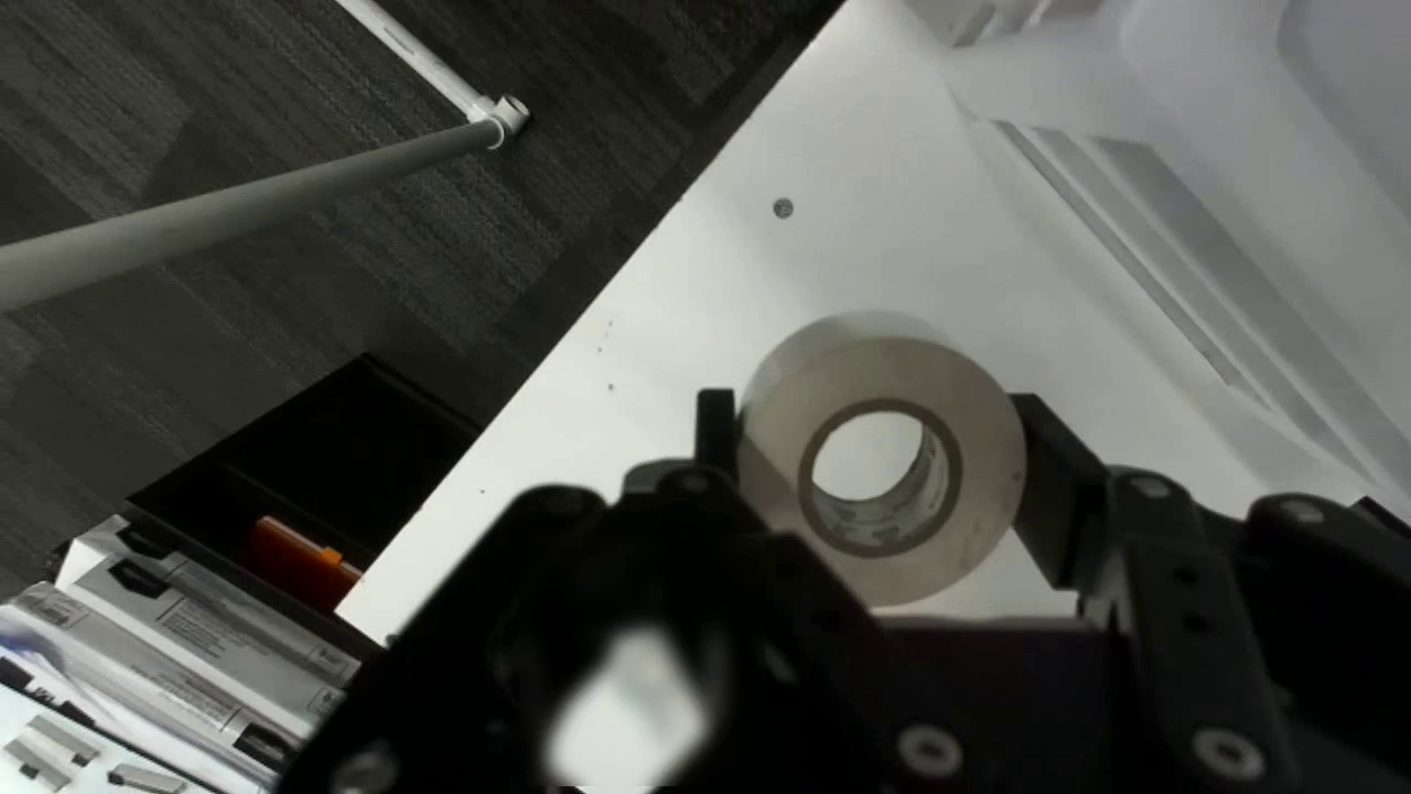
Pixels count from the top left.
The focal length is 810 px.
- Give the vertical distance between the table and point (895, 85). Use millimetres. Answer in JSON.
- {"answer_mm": 0}
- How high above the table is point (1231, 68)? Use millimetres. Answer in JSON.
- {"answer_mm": 171}
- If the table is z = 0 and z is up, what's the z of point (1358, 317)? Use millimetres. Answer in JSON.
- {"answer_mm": 154}
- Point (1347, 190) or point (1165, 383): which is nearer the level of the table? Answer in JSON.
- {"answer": "point (1165, 383)"}
